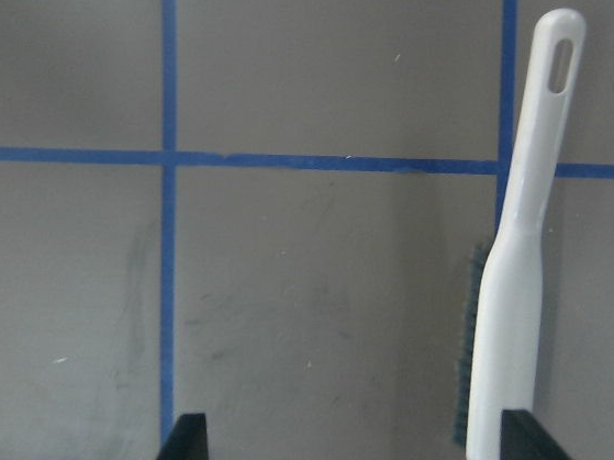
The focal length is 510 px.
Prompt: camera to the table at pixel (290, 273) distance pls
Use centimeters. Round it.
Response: The table at pixel (290, 273) sits about 36 cm away.

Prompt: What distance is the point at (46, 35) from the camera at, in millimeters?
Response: 365 mm, roughly.

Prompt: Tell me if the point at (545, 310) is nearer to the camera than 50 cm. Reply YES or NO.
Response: YES.

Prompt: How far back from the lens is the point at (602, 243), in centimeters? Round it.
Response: Maybe 35 cm.

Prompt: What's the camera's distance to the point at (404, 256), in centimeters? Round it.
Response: I'd say 36 cm.

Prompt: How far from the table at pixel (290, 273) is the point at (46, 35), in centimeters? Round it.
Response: Roughly 24 cm in a straight line.

